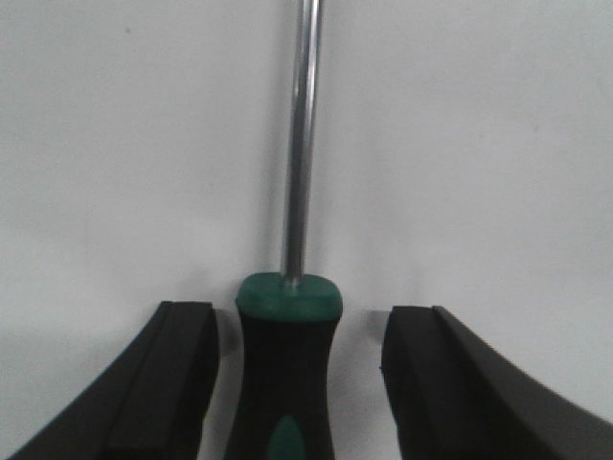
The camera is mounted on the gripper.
Range to the spot at (58, 107)?
=> 11.4 cm, roughly.
How much is the distance from the spot at (128, 382) to the spot at (589, 389)?
=> Estimated: 13.0 cm.
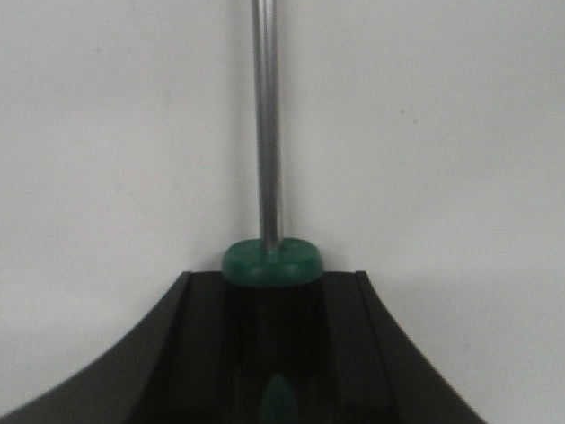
Range to the spot at (486, 119)?
=> 12.2 cm, roughly.
How much is the distance from the spot at (165, 255) to the spot at (251, 124)?
=> Estimated: 4.4 cm.
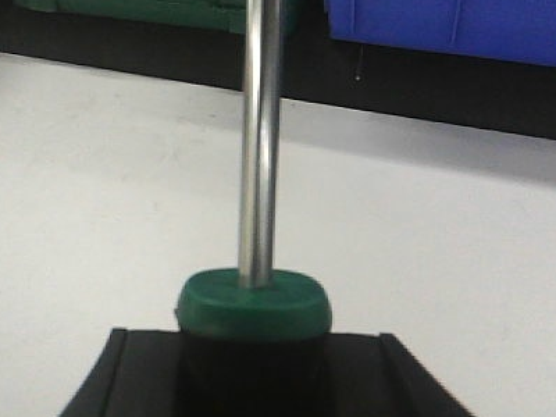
Range to the spot at (545, 104)?
=> 67.2 cm, roughly.
How much is the distance from the spot at (284, 134) to the spot at (519, 374)?
=> Estimated: 31.5 cm.
